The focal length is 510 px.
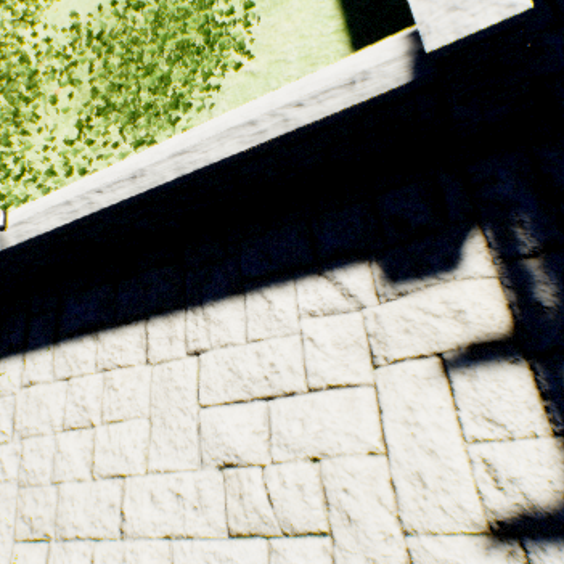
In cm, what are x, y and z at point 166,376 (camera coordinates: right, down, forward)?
(-86, 68, 372)

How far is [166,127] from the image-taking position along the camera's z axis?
15.4 feet

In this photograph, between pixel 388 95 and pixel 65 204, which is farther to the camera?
pixel 65 204

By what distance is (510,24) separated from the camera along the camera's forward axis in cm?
245

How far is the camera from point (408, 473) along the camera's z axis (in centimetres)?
290

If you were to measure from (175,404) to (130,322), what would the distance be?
2.69ft

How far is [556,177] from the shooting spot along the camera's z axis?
308cm

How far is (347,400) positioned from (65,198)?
2399 mm

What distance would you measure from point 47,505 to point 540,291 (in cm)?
358

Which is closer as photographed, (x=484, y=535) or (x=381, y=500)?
(x=484, y=535)

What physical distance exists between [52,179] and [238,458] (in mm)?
3673

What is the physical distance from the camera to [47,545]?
3661mm

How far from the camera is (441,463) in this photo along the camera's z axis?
2.85m

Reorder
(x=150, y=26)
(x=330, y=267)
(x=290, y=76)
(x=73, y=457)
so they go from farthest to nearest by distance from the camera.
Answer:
(x=150, y=26) → (x=290, y=76) → (x=73, y=457) → (x=330, y=267)

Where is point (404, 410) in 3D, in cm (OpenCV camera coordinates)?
(63, 68, 301)

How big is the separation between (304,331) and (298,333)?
0.15 feet

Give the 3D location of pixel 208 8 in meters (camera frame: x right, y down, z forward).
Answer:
(-0.78, -2.84, 5.05)

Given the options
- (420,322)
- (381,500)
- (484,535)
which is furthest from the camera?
(420,322)

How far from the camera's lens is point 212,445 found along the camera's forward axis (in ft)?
11.1

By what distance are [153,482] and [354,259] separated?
1992 mm

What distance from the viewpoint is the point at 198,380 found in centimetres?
360

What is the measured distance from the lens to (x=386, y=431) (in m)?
3.01

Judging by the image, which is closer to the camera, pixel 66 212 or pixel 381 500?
pixel 381 500
